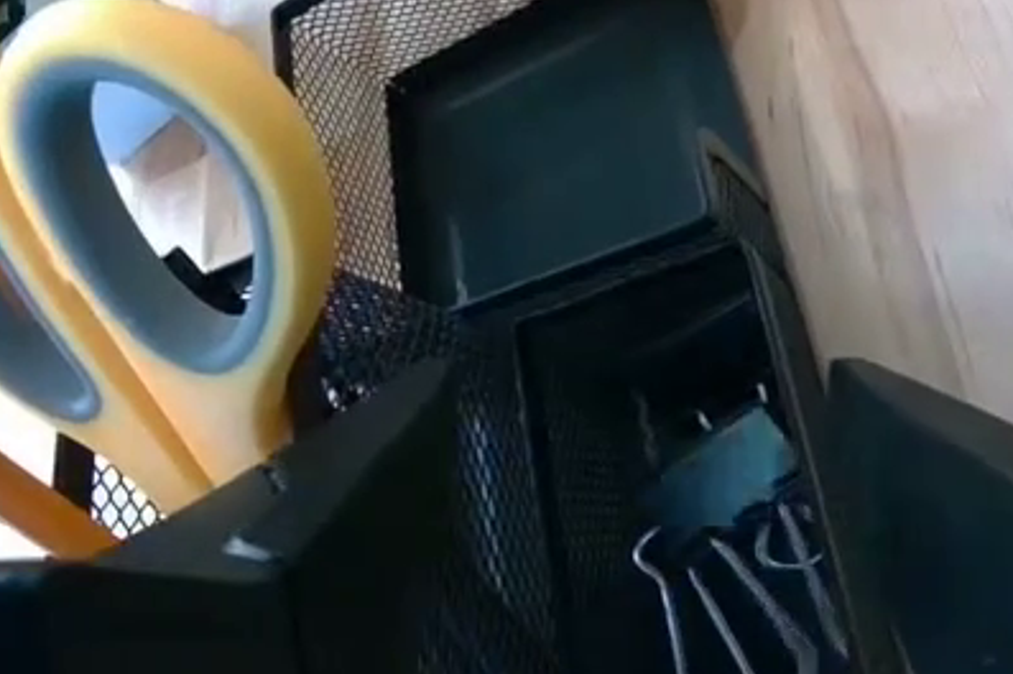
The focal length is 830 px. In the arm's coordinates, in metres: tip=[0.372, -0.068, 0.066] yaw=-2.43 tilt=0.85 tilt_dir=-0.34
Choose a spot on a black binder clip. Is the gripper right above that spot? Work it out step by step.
Black binder clip: pixel (720, 532)
Where the gripper would land: (818, 462)
Error right in the picture ≈ -0.021 m
Error up in the picture ≈ -0.014 m
Picture right, in the arm's axes = (cos(yaw), sin(yaw)) = (cos(-2.43), sin(-2.43)) = (-0.757, -0.653)
Picture up, in the arm's axes = (-sin(yaw), cos(yaw)) = (0.653, -0.757)
Move = error right × picture right + error up × picture up = -0.021 × (-0.757, -0.653) + (-0.014) × (0.653, -0.757) = (0.007, 0.024) m
New position = tip + move = (0.372, -0.068) + (0.007, 0.024) = (0.379, -0.044) m
Distance to move = √(0.007² + 0.024²) = 0.025 m
Lined up (within 0.02 m)? 0.025 ≥ 0.02, so no
